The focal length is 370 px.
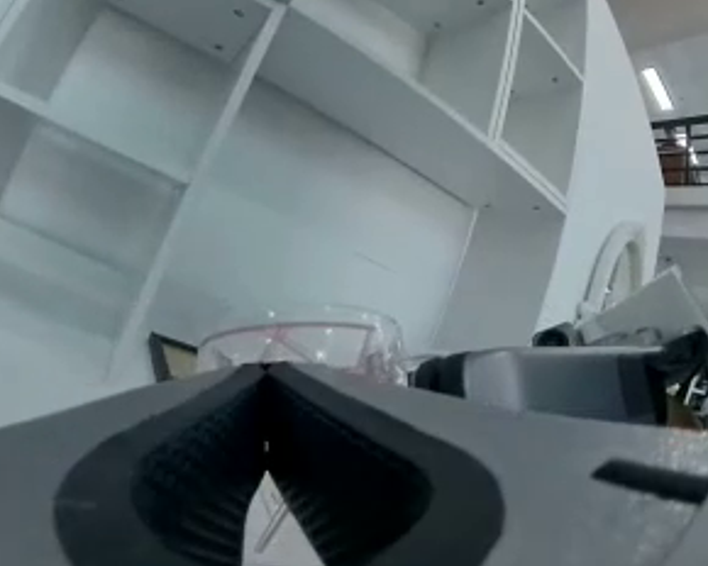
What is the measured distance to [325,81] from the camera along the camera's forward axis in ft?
1.79

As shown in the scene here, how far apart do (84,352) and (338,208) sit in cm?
53.3

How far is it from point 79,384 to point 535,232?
0.87 m

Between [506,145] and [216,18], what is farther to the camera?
[506,145]

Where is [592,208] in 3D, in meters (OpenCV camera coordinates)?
(0.943, -0.244, 1.387)

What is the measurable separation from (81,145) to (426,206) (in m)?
0.74

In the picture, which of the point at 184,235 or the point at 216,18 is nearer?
the point at 216,18

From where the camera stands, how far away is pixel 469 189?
0.83m

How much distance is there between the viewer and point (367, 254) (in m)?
0.81

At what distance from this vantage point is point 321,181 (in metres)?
0.71

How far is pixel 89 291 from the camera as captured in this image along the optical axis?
0.51 metres

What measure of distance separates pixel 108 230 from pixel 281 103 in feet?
1.31

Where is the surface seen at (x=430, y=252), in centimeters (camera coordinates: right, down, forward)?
(18.6, -7.0, 91.4)

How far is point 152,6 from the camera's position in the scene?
1.288 feet

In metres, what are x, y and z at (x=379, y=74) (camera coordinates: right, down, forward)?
(0.048, -0.293, 0.479)

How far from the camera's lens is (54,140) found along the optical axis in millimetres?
435

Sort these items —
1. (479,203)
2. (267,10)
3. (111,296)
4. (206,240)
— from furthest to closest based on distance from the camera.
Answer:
1. (479,203)
2. (206,240)
3. (111,296)
4. (267,10)

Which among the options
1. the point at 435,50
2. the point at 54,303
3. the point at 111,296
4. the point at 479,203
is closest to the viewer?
the point at 54,303

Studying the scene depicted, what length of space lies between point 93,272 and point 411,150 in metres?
0.64

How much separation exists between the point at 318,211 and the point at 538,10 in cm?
90.3

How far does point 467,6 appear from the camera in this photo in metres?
0.64

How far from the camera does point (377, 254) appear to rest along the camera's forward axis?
0.83 meters

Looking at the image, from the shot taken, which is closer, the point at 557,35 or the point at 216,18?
the point at 216,18
